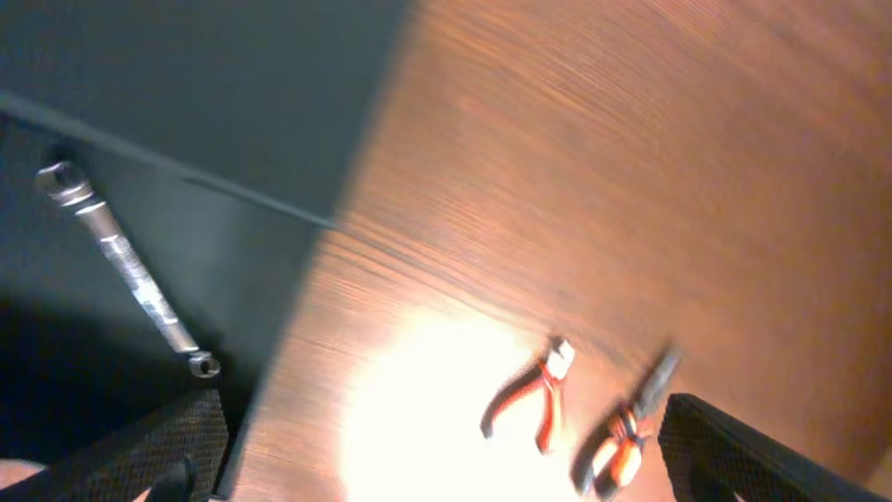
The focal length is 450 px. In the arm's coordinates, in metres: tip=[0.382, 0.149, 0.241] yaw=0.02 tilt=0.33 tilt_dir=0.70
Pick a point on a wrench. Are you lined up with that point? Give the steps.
Wrench: at (63, 181)
Going straight down, the gripper lands at: (356, 223)
Offset right in the picture: about -0.179 m
Offset up in the picture: about 0.034 m
Picture right, in the arm's axes = (cos(yaw), sin(yaw)) = (cos(0.02), sin(0.02)) = (1.000, 0.020)
Picture up, in the arm's axes = (-sin(yaw), cos(yaw)) = (-0.020, 1.000)
Move = offset right * picture right + offset up * picture up = -0.179 * (1.000, 0.020) + 0.034 * (-0.020, 1.000) = (-0.180, 0.030) m
Target = tip + move = (0.382, 0.149) + (-0.180, 0.030) = (0.202, 0.179) m
Length of the move = sqrt((-0.180)^2 + 0.030^2) = 0.182 m
Lined up (within 0.02 m)? 0.182 >= 0.02, so no
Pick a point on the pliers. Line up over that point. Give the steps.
Pliers: at (544, 377)
Going straight down, the gripper lands at: (356, 223)
Offset right in the picture: about 0.159 m
Offset up in the picture: about -0.145 m
Picture right, in the arm's axes = (cos(yaw), sin(yaw)) = (cos(0.02), sin(0.02)) = (1.000, 0.020)
Picture up, in the arm's axes = (-sin(yaw), cos(yaw)) = (-0.020, 1.000)
Move = offset right * picture right + offset up * picture up = 0.159 * (1.000, 0.020) + (-0.145) * (-0.020, 1.000) = (0.162, -0.142) m
Target = tip + move = (0.382, 0.149) + (0.162, -0.142) = (0.544, 0.007) m
Length of the move = sqrt(0.162^2 + (-0.142)^2) = 0.215 m
Lined up to begin with (within 0.02 m)? 0.215 >= 0.02, so no
